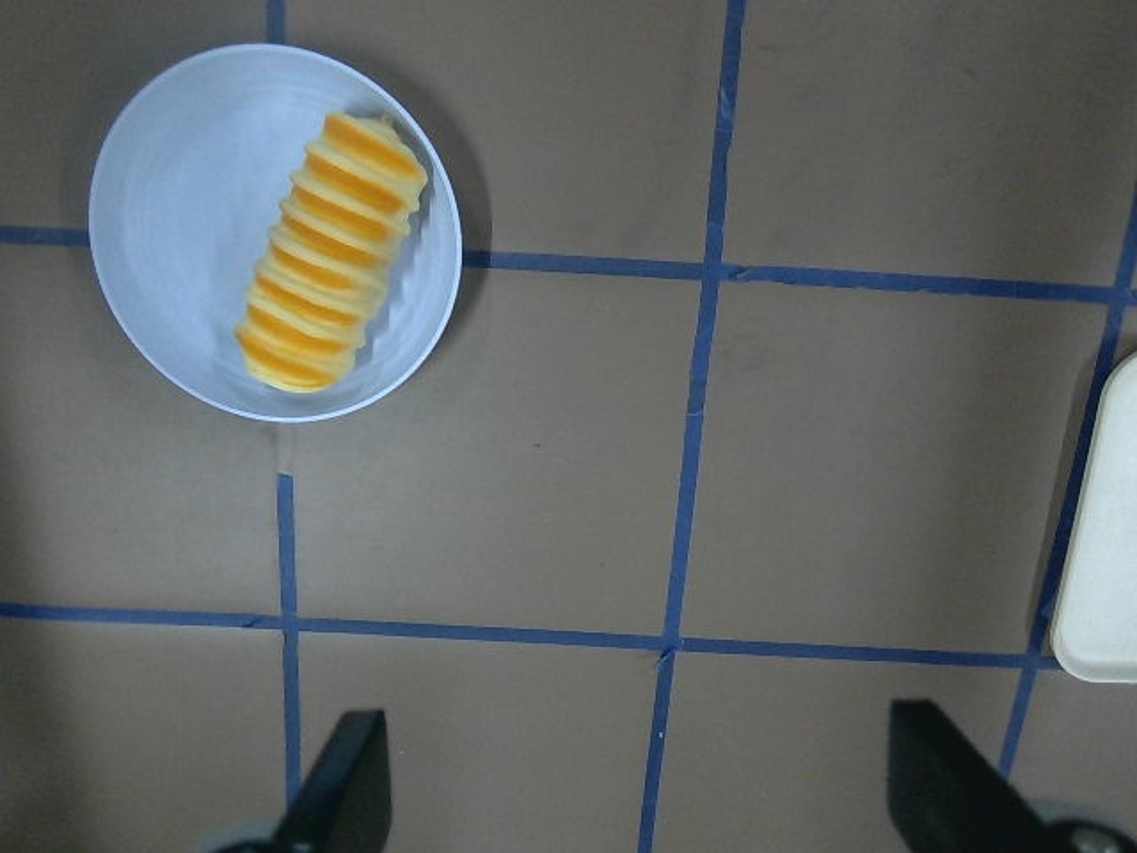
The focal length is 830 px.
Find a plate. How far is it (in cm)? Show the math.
Position in the image: (203, 150)
Opposite edges: (275, 45), (275, 420)
Apparent size = 420 - 45 = 375 px
Physical size ≈ 20.0 cm
Distance from the camera = focal length * physical size / apparent size = 830 * 20.0 / 375 = 44.3 cm
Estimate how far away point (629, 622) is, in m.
0.534
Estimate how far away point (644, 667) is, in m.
0.542
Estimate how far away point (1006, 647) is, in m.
0.539
